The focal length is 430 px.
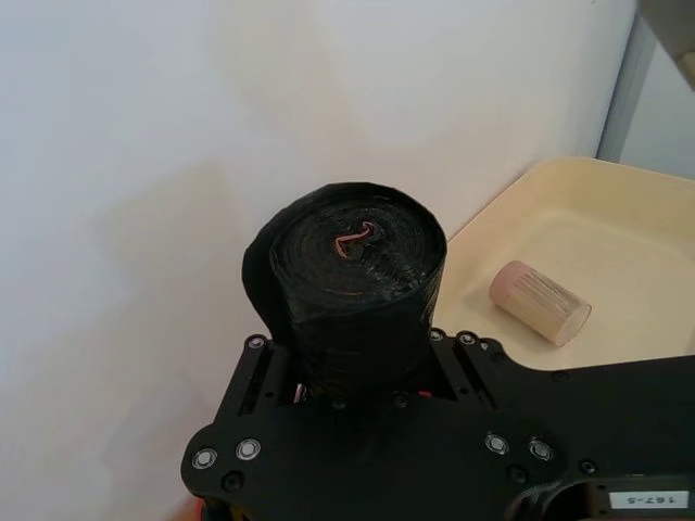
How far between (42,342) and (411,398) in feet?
0.485

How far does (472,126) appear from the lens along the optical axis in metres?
0.366

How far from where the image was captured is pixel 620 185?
1.640 ft

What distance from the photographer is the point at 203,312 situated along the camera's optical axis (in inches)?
9.01

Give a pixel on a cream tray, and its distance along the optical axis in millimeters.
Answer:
(608, 207), 519 millimeters

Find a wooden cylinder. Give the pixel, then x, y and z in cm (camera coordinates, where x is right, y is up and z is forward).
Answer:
(540, 303), at (17.4, -4.5, 38.9)

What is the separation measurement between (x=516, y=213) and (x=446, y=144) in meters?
0.197

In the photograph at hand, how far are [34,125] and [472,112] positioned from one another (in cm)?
30.7

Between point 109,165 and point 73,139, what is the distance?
1.5cm

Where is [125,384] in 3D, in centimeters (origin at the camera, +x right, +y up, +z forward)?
(-10.8, -6.3, 20.5)

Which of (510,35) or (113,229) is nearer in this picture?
(113,229)

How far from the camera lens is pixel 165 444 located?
238 mm

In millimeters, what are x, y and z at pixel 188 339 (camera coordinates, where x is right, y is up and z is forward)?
(-85, -45, 226)

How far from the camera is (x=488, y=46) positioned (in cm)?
33.3

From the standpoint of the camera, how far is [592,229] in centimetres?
52.4

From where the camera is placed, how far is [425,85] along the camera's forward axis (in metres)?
0.295

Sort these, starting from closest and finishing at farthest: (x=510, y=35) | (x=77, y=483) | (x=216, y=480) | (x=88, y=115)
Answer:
1. (x=216, y=480)
2. (x=88, y=115)
3. (x=77, y=483)
4. (x=510, y=35)

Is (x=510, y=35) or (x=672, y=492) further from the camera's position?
(x=510, y=35)

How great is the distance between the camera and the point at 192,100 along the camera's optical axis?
182 millimetres
